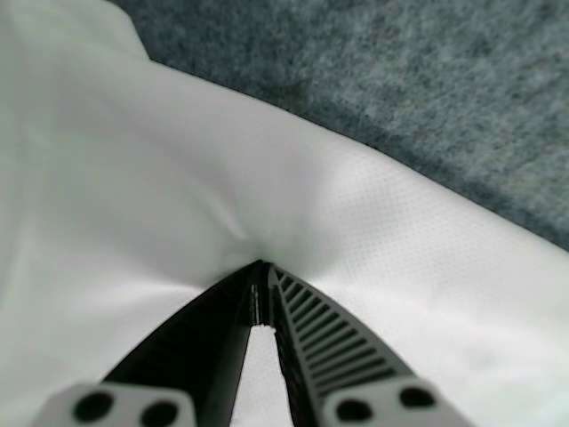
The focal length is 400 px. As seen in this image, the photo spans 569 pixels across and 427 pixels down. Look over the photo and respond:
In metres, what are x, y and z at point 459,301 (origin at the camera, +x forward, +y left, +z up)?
(0.128, -0.057, -0.029)

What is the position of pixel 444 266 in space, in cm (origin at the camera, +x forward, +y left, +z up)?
(11.9, -4.9, -1.6)

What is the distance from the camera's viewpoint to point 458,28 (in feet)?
0.311

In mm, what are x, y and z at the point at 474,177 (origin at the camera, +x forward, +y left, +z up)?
(114, -55, 9)

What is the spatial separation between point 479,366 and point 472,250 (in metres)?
0.049

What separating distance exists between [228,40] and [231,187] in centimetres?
3.8

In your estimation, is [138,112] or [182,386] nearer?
[182,386]

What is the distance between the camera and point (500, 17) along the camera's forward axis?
0.093m

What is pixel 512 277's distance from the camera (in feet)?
0.403

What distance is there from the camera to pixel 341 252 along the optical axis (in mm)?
118

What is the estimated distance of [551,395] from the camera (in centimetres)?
14.4

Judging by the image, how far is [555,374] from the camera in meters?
0.139

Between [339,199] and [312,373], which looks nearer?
[312,373]

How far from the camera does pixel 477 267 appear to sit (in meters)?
0.122

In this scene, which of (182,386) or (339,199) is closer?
(182,386)

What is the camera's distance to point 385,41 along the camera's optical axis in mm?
97

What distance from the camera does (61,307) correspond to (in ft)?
0.454

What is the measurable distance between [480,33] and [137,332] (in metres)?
0.136

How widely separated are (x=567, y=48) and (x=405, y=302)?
8.0 cm

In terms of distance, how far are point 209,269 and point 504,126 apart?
0.094 metres

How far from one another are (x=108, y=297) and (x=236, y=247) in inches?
1.95
